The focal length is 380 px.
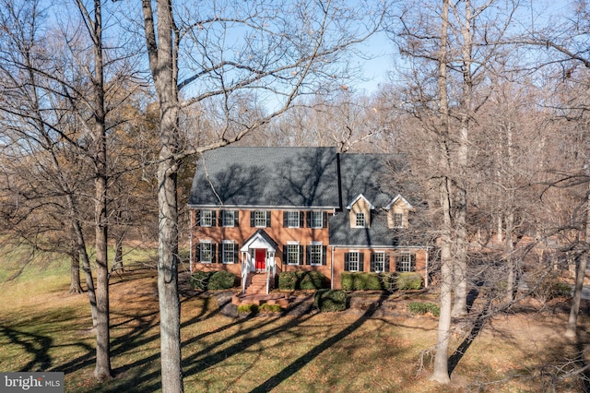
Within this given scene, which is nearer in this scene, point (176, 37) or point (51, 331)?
point (176, 37)

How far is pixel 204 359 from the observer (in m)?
14.8

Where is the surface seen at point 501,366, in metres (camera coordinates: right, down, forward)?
(7.38, 6.07, 13.73)

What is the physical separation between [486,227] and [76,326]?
64.8 ft

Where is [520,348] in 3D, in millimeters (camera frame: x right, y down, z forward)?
(8862, 5962, 15133)

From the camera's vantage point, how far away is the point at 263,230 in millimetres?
25219

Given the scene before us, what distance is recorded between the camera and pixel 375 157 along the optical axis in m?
27.4

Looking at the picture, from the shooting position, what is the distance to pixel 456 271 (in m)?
13.3

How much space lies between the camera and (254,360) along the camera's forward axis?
14664 millimetres

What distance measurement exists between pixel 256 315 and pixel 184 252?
1975 cm

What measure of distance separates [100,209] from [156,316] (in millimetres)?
8976

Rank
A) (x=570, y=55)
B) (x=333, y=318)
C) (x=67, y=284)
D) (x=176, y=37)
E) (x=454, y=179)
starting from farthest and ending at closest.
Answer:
(x=67, y=284), (x=333, y=318), (x=454, y=179), (x=176, y=37), (x=570, y=55)

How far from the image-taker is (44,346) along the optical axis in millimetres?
15977

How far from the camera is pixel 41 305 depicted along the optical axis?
22.1 m

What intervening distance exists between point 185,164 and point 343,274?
13972 mm

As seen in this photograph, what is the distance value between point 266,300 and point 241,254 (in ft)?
18.4

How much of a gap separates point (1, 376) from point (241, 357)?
7905 millimetres

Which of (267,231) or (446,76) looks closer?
(446,76)

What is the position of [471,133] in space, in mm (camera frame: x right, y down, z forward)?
(8528, -3051, 18594)

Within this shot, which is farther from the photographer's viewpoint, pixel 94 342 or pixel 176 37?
pixel 94 342

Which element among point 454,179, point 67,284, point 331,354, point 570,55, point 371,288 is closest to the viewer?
point 570,55

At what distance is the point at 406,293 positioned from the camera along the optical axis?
22219mm

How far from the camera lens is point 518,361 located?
14047 millimetres
